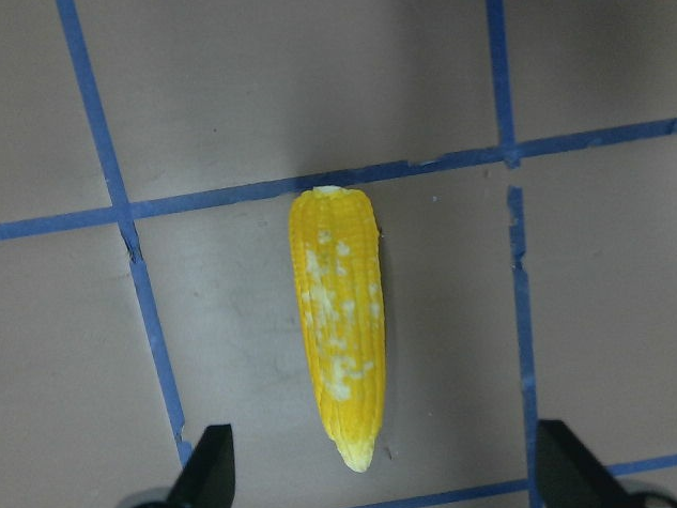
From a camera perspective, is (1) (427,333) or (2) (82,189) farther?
(1) (427,333)

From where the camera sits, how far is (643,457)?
1.172 feet

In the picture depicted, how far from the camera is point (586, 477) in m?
0.113

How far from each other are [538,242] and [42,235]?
1.005ft

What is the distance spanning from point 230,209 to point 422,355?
15.8cm

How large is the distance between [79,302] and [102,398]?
68 millimetres

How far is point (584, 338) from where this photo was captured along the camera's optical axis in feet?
1.090

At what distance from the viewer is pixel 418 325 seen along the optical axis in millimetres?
325

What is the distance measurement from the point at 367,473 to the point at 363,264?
6.82 inches

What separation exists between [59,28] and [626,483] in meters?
0.479

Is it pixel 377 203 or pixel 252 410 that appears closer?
pixel 377 203

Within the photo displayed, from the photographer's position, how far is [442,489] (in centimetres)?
35.7

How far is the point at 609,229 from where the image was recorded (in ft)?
1.031

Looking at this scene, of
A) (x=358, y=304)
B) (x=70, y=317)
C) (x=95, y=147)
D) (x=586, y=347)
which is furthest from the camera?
(x=586, y=347)

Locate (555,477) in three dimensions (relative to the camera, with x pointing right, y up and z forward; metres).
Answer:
(0.057, -0.059, 0.130)

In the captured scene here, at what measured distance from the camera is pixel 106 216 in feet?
0.982

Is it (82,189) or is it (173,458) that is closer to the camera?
(82,189)

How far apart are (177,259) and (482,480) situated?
0.264 meters

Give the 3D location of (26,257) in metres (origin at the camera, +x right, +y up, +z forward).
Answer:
(-0.191, -0.002, 0.303)

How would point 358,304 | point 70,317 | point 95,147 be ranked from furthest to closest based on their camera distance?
point 70,317 > point 95,147 > point 358,304

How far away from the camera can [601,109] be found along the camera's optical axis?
296 millimetres

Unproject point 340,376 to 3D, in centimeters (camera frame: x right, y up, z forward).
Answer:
(0.1, -6.9, 27.9)

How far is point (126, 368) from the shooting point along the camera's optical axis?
324 mm
